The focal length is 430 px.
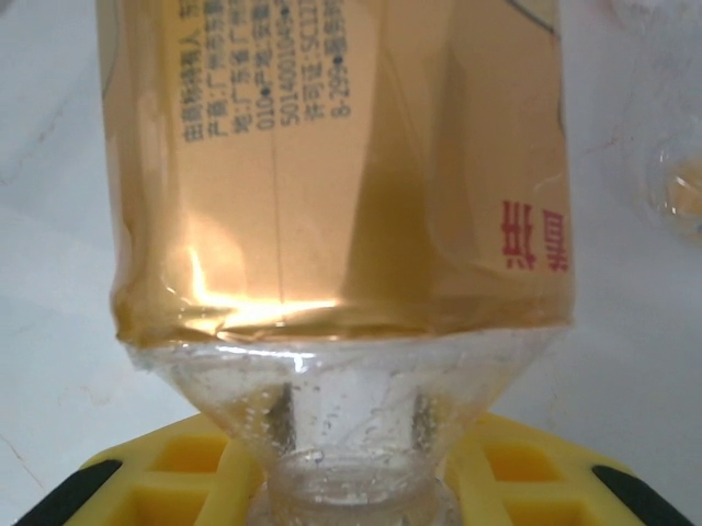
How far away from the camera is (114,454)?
6.5 centimetres

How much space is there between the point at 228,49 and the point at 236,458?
0.06 metres

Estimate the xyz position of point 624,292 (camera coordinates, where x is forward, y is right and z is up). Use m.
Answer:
(0.163, 0.105, -0.011)

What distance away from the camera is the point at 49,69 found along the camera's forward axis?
0.36 m

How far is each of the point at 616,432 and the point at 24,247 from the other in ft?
1.16

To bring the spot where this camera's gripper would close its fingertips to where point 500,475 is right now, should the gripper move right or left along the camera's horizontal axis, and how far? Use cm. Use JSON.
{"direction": "right", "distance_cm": 2.0}

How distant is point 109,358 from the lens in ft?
0.77

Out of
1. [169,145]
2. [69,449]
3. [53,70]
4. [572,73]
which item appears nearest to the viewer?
[169,145]

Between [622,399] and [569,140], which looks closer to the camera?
[622,399]

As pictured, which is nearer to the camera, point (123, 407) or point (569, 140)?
point (569, 140)

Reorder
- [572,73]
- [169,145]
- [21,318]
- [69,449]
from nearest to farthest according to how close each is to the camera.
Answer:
[169,145]
[572,73]
[69,449]
[21,318]

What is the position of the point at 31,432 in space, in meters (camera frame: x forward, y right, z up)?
(0.236, -0.176, -0.094)

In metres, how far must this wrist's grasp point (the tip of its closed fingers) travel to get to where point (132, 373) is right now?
0.18

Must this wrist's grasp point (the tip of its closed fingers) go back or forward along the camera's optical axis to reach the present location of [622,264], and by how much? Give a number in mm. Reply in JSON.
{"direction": "forward", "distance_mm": 73}

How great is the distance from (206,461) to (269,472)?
1.3cm

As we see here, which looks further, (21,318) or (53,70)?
(53,70)

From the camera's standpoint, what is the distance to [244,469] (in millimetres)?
61

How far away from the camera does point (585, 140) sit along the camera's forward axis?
188mm

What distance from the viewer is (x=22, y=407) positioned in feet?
0.80

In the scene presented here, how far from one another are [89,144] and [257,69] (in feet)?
1.04

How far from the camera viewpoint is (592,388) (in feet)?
0.51

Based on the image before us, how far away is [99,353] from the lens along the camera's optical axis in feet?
0.78

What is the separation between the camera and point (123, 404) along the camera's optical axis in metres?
0.22

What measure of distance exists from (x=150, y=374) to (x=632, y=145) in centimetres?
25.1

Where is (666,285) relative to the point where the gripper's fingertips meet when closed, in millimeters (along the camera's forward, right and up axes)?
(65, 117, 25)

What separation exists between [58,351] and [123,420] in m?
0.07

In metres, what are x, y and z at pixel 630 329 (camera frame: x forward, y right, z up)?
(0.158, 0.104, -0.025)
